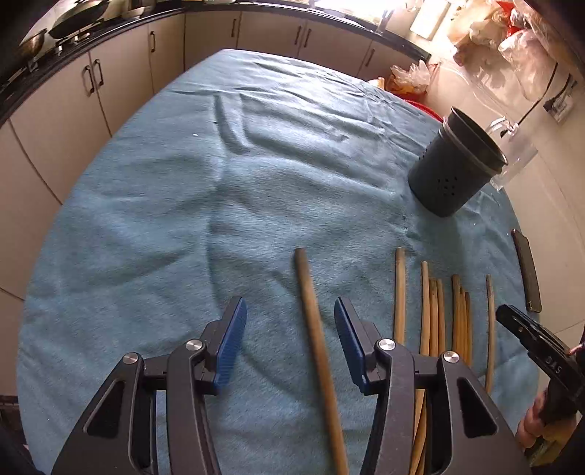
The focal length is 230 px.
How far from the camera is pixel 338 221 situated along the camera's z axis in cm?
17.3

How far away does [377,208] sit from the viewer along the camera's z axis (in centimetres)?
19.2

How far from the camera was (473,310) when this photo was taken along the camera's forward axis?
0.563 feet

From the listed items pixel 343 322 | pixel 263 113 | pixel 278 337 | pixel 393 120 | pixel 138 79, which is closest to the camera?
pixel 343 322

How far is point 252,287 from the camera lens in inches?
5.32

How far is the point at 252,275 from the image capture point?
0.139 m

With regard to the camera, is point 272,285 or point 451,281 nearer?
point 272,285

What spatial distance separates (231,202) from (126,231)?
0.082m

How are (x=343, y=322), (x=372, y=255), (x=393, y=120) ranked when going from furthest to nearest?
(x=393, y=120)
(x=372, y=255)
(x=343, y=322)

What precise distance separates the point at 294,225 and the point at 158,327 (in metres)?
0.115

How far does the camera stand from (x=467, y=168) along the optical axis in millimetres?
153

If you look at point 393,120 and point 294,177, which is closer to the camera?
point 294,177

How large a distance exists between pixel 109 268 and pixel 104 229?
0.106 feet

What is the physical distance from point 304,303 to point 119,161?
0.649 feet

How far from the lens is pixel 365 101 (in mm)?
303

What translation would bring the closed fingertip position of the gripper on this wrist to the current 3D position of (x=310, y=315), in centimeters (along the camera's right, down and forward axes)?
(1.2, 0.9, 0.2)

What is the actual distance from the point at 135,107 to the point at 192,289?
121.4cm

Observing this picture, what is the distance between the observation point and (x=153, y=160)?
0.159 metres

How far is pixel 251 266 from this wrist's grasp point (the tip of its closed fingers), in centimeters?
3.4

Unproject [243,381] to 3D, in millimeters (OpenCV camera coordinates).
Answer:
(-27, 78, 109)

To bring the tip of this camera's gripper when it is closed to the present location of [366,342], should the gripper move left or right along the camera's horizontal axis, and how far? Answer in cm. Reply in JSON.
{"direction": "right", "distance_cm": 3.0}

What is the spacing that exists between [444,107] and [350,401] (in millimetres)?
1163

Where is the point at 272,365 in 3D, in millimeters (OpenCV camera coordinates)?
(-11, 71, 117)

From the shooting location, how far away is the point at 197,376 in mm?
64

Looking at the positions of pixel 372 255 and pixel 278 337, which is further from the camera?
pixel 372 255

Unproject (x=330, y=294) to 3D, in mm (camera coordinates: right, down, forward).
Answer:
(26, 34, 145)

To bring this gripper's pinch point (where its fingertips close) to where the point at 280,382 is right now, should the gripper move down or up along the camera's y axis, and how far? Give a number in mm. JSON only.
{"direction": "down", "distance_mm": 46}
